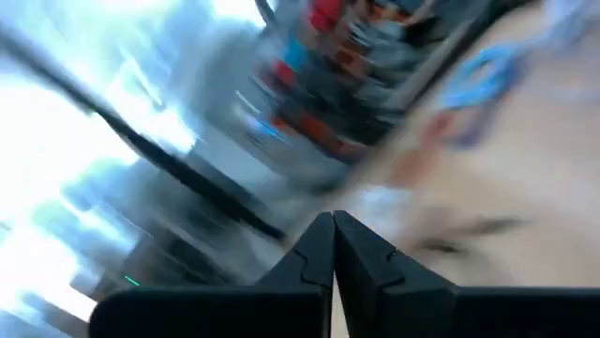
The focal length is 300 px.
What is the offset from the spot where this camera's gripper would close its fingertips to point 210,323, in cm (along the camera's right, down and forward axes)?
(-2.1, -0.1, -7.4)

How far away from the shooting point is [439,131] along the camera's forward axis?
526 mm

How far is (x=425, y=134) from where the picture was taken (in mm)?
567

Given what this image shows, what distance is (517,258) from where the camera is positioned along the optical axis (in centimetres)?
25.9

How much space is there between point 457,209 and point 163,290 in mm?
387

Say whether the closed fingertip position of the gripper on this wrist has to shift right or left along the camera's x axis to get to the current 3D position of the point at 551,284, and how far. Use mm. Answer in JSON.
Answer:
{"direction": "right", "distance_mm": 177}

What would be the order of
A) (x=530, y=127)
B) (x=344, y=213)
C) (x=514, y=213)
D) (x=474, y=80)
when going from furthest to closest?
(x=474, y=80) → (x=530, y=127) → (x=514, y=213) → (x=344, y=213)

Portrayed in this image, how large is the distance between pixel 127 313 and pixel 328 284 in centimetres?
3.5

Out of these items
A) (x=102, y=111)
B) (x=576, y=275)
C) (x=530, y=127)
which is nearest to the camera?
(x=576, y=275)

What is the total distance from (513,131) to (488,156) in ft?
0.128

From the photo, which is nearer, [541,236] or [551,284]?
[551,284]

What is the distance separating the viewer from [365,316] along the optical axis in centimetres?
6.7

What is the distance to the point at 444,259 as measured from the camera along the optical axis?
12.90 inches

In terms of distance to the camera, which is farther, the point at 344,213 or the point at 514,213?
the point at 514,213

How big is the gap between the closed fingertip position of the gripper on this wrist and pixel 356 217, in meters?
0.491

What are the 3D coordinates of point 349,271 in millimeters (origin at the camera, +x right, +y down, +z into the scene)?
(12, 27, 79)

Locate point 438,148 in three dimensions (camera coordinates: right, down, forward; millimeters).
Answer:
(224, -35, 494)

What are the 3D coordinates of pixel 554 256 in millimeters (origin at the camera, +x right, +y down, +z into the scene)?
(199, 68, 235)

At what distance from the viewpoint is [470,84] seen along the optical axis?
540mm

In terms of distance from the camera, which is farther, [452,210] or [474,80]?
[474,80]

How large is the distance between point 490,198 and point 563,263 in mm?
110

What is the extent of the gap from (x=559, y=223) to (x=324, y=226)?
263mm

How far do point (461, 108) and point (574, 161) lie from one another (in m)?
0.259

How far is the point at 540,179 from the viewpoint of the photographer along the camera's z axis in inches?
11.45

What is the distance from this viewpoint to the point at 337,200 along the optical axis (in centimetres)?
75.2

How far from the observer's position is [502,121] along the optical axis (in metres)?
0.396

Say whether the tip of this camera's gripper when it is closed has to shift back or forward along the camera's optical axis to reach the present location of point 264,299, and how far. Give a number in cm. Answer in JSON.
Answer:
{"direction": "back", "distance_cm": 7.5}
